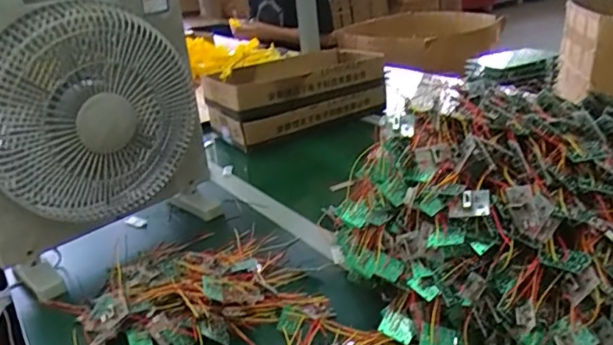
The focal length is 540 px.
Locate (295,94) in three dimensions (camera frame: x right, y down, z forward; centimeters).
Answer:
(-2.5, -18.6, 128.9)

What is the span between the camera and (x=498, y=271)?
502 millimetres

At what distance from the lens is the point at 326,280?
0.75m

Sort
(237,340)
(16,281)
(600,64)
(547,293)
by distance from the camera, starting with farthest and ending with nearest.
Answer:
(600,64), (16,281), (237,340), (547,293)

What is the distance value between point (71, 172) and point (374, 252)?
46.3 centimetres

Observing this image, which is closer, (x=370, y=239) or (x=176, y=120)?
(x=370, y=239)

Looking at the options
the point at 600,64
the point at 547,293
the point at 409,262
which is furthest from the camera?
the point at 600,64

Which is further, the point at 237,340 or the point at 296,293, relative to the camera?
the point at 296,293

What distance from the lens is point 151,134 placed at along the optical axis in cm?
88.5

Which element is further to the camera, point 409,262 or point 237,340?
point 237,340

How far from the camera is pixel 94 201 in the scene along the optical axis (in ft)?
2.74

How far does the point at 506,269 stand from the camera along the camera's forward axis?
1.644 feet

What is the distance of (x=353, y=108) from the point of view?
1.40 metres

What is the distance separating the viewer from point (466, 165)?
523 millimetres

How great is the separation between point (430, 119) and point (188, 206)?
0.58 m

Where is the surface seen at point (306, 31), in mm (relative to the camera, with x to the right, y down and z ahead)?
(1, -402, 1544)

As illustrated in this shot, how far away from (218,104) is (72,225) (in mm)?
616

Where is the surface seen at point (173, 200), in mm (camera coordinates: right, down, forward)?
(-241, 50, 981)

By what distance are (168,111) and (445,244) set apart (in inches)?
21.61

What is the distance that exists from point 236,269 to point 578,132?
0.45m

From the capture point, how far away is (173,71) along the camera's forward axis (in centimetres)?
86.3

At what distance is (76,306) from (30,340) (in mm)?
77

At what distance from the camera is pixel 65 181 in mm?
789
